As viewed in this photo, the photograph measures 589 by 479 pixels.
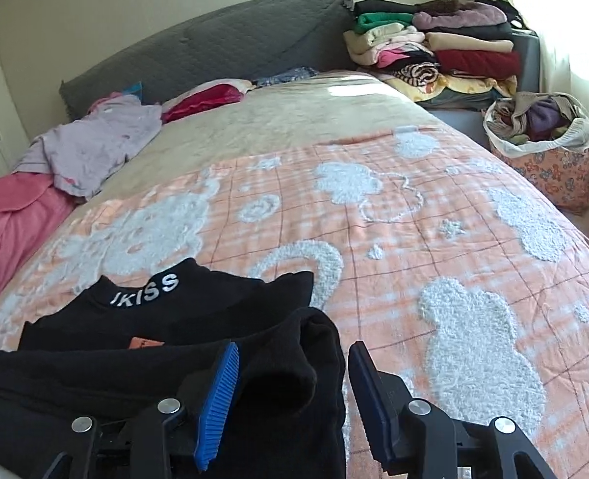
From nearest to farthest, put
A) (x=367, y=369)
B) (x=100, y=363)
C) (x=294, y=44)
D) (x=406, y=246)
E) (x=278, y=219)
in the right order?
(x=367, y=369)
(x=100, y=363)
(x=406, y=246)
(x=278, y=219)
(x=294, y=44)

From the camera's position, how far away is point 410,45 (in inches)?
46.45

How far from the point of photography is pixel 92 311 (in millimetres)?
289

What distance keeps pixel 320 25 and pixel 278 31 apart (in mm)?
261

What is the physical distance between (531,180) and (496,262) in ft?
3.642

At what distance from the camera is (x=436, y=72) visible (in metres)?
1.160

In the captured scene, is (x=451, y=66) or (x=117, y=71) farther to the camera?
(x=117, y=71)

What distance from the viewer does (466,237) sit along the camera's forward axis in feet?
0.914

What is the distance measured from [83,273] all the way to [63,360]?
245 mm

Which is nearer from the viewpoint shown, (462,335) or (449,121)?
(462,335)

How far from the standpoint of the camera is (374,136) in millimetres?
562

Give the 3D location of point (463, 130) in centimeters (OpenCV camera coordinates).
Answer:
(81.9, -55.5, 124.7)

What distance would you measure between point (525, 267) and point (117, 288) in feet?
1.458

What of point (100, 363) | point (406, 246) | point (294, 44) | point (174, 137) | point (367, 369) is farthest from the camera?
point (294, 44)

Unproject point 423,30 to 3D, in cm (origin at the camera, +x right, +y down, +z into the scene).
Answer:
(65.4, -109.9, 117.3)

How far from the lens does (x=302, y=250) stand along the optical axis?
0.317 meters

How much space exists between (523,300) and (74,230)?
2.412ft

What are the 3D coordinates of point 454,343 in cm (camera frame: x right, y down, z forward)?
(11.7, 7.3, 18.8)

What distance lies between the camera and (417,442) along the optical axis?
59mm

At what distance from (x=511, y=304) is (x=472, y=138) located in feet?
4.549

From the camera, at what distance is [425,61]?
1.174 m

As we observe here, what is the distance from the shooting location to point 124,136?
3.508ft
